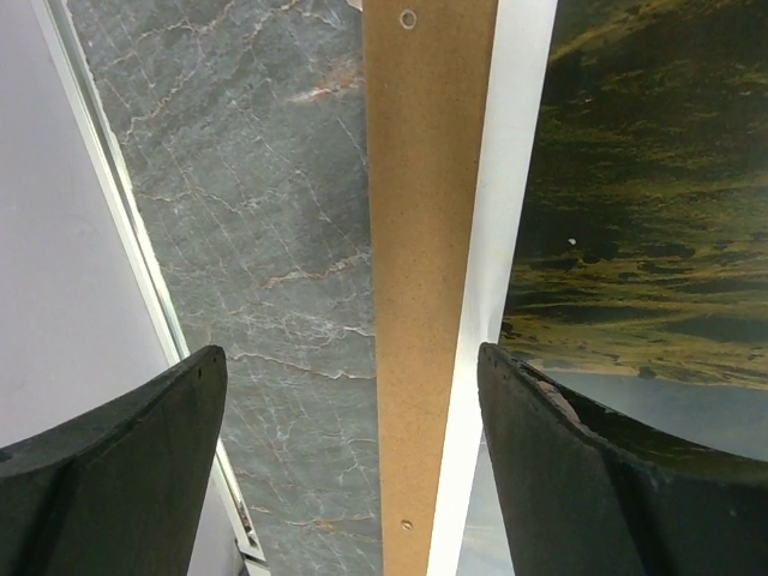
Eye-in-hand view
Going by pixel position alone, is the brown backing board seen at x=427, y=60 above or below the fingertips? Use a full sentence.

The brown backing board seen at x=427, y=60 appears above the fingertips in the photo.

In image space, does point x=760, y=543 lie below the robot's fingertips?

Yes.

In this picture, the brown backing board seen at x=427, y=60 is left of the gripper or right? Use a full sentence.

In the photo, the brown backing board seen at x=427, y=60 is found to the right of the gripper.

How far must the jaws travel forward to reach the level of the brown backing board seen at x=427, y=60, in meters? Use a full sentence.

The forward offset of the brown backing board seen at x=427, y=60 from the gripper's fingertips along the gripper's axis is 0.043 meters.

